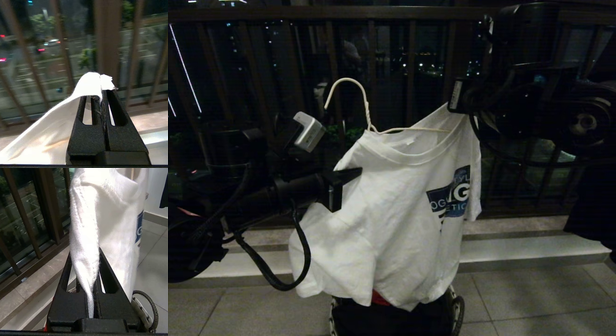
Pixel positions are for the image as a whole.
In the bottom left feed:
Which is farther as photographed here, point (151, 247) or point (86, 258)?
point (151, 247)

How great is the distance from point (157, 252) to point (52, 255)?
0.783 m

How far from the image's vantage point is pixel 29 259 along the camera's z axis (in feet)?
2.458

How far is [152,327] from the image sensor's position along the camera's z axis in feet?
1.629

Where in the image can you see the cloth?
(108, 214)

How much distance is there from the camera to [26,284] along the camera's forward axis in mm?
722

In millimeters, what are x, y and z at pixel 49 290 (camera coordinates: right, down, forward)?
(-184, 204, 788)

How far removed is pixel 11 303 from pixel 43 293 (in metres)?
0.157

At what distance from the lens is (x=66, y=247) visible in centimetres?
85.5

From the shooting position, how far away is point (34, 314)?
2.531 ft

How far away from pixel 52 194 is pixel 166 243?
953 mm

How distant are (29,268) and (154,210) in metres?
1.131

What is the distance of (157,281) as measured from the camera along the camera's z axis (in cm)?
99.5

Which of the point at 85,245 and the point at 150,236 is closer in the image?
the point at 85,245

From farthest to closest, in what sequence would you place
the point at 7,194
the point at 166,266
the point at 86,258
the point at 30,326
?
the point at 166,266 > the point at 30,326 > the point at 7,194 > the point at 86,258

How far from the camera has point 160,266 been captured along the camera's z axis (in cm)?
107.7

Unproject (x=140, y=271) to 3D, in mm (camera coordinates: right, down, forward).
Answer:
(372, 133, 1041)

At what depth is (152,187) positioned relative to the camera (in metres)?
1.212
